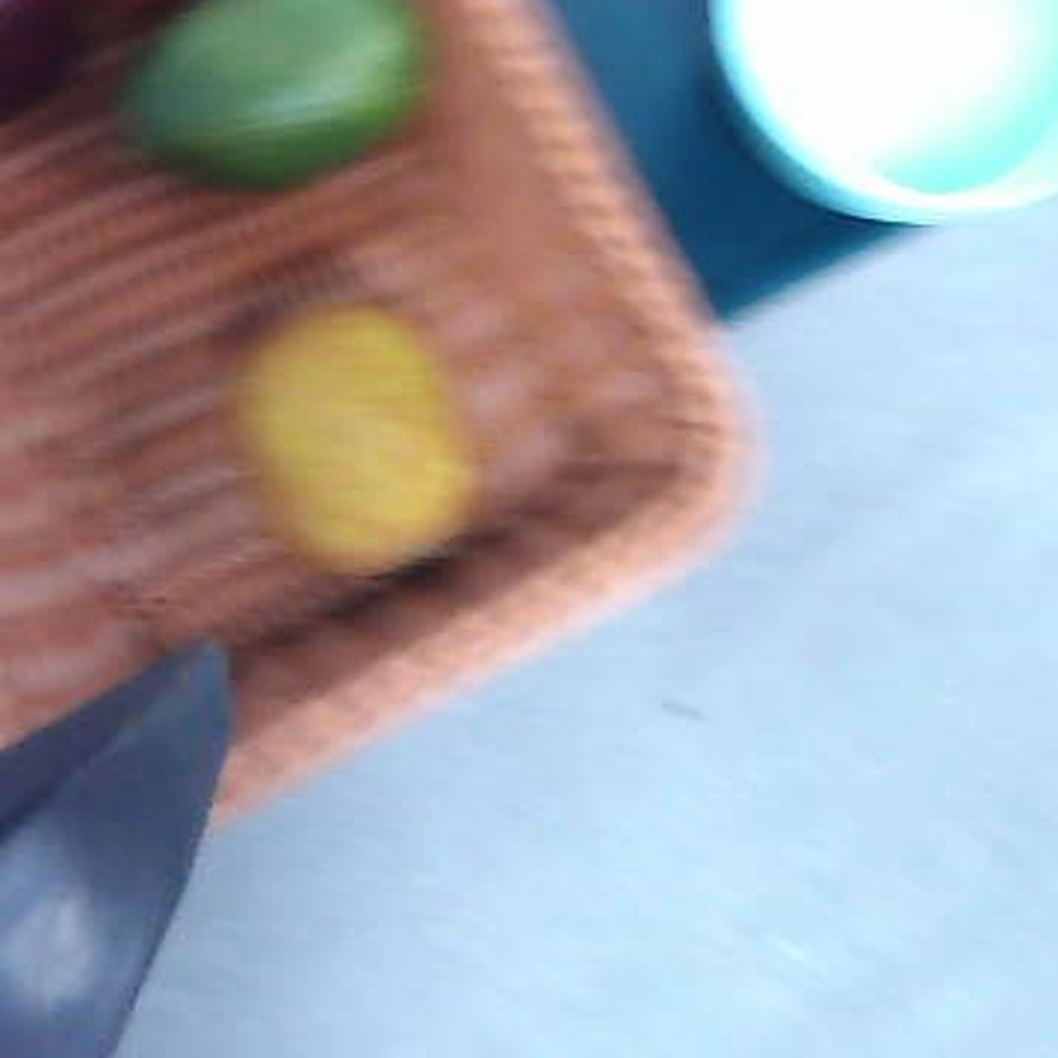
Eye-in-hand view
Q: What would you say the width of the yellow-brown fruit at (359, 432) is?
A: 5.2 centimeters
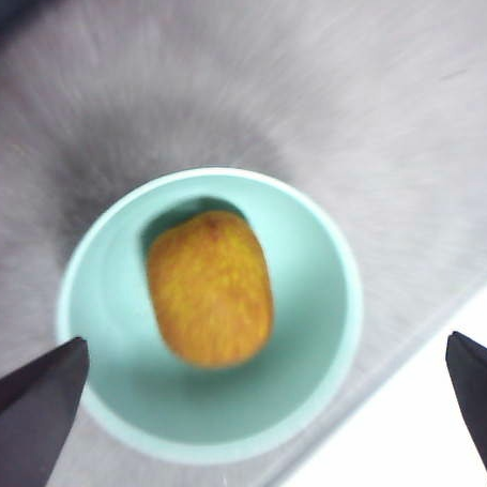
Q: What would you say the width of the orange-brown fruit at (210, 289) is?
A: 5.2 centimeters
